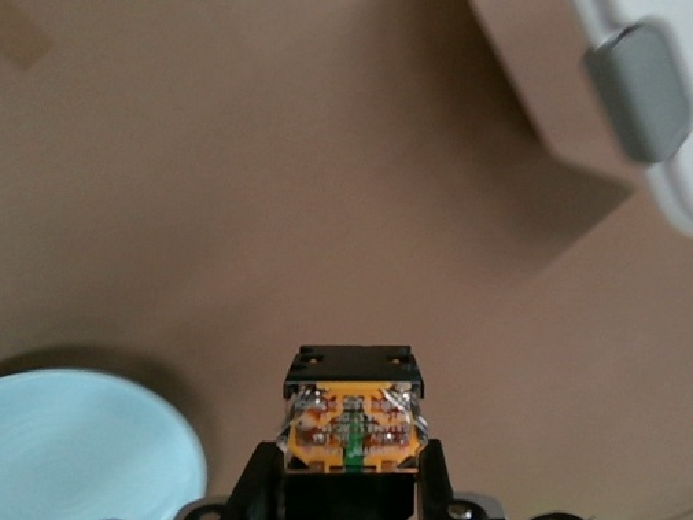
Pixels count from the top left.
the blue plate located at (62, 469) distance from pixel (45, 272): 0.140 m
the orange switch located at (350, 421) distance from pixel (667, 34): 0.217 m
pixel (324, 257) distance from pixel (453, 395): 0.174 m
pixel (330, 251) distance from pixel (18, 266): 0.191 m
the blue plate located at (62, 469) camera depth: 0.370 m
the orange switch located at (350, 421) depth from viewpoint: 0.139 m
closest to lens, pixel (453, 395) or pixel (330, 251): Pixel (330, 251)
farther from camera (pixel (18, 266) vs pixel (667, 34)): Pixel (18, 266)
